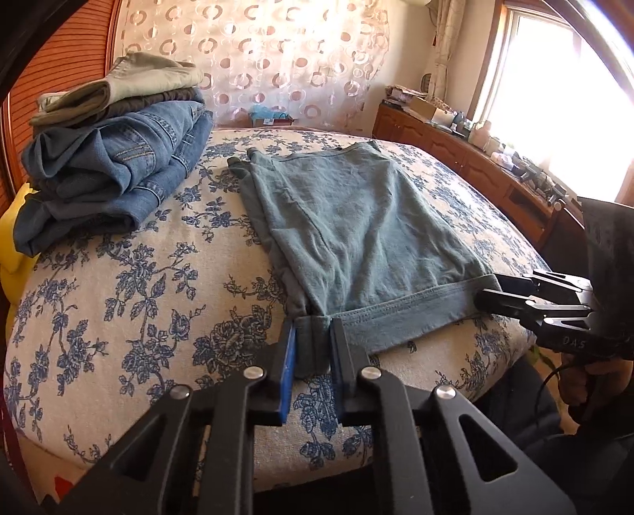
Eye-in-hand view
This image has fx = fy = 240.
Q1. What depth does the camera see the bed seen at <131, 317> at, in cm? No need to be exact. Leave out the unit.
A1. 12

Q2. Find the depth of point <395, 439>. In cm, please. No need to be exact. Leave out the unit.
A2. 5

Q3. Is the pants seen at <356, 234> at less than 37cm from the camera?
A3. Yes

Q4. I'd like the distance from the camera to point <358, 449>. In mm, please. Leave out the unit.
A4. 97

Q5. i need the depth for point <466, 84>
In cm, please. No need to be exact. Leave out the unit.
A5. 135

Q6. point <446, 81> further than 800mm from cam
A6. Yes

